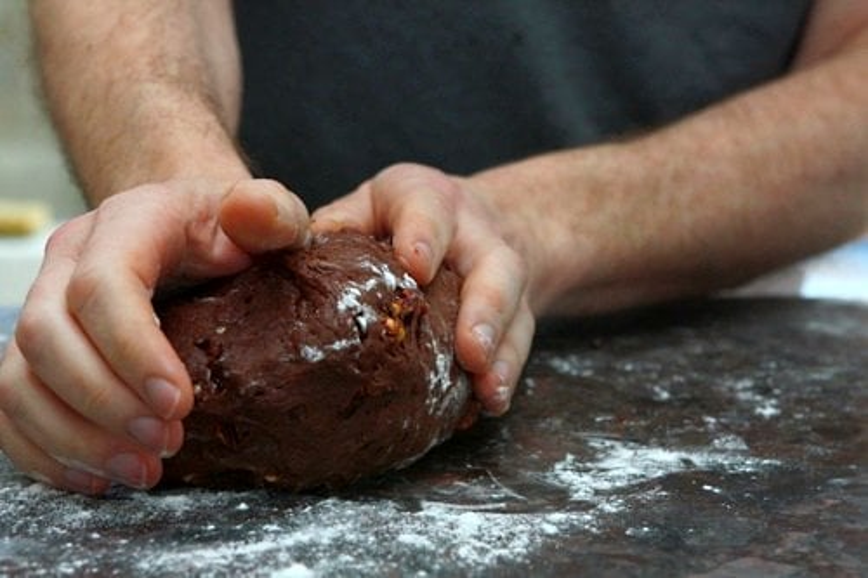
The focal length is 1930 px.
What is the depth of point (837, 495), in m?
1.075
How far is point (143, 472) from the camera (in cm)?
104.1
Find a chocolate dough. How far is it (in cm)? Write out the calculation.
Pixel: (316, 368)
Opposite edges: (198, 396), (452, 334)
Size in the image = sqrt((452 - 198)**2 + (396 - 334)**2) = 261 px
Actual size ~ 14.5 cm
Distance from the camera = focal length * actual size / size in the image = 1930 * 14.5 / 261 = 107.2 cm
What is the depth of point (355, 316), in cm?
107.0
